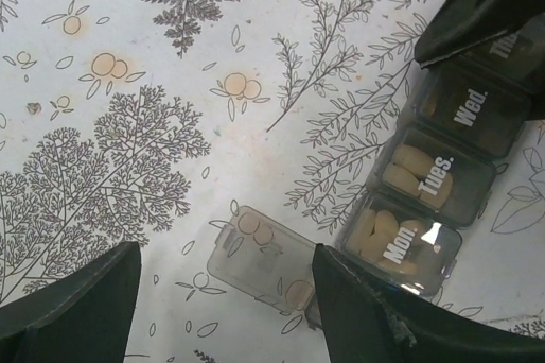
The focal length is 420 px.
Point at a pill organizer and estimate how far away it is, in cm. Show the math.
Position in the image: (456, 101)
Opposite edges: (416, 88), (516, 138)
Size in pixels = √((516 − 416)² + (138 − 88)²) = 112 px
Actual size ≈ 4.1 cm
Depth = focal length × actual size / size in pixels = 420 × 4.1 / 112 = 15.4 cm
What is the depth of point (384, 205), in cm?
15.4
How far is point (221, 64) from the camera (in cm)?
18.2
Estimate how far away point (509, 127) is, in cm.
15.2
